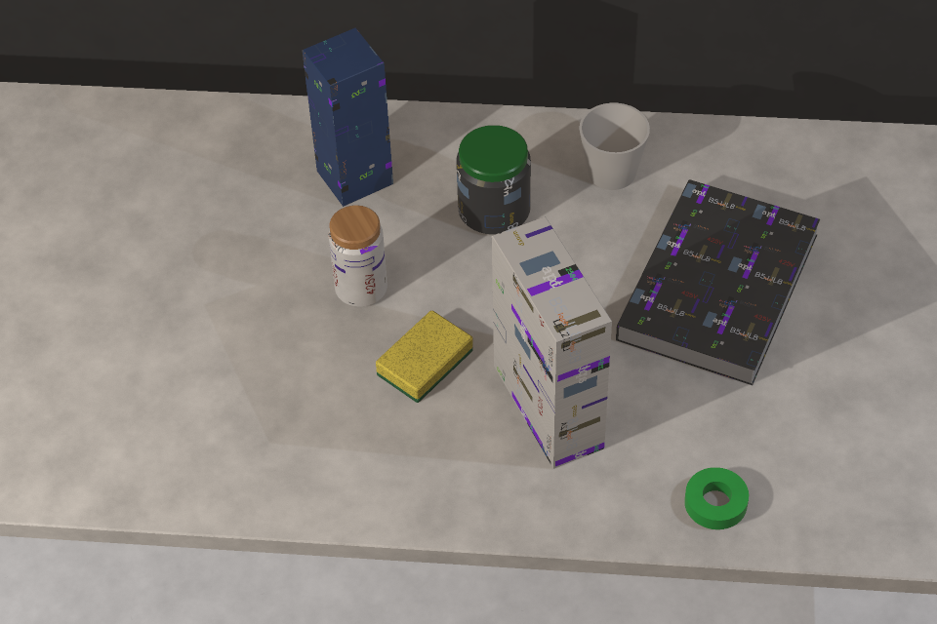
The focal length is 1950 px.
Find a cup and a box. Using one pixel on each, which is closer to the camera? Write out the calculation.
Cup: pixel (613, 143), depth ≈ 245.6 cm
Box: pixel (550, 341), depth ≈ 201.2 cm
Comparison: 201.2 < 245.6
Closer: box
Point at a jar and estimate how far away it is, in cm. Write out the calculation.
Pixel: (357, 255)
Edge pixels: (331, 258), (384, 253)
Size in the image = √((384 − 331)² + (258 − 253)²) = 53 px
Physical size ≈ 6.1 cm
Depth = focal length × physical size / size in the image = 1950 × 6.1 / 53 = 224.4 cm
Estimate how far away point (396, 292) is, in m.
2.342
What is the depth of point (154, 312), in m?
2.330
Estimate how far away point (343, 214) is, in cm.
225.9
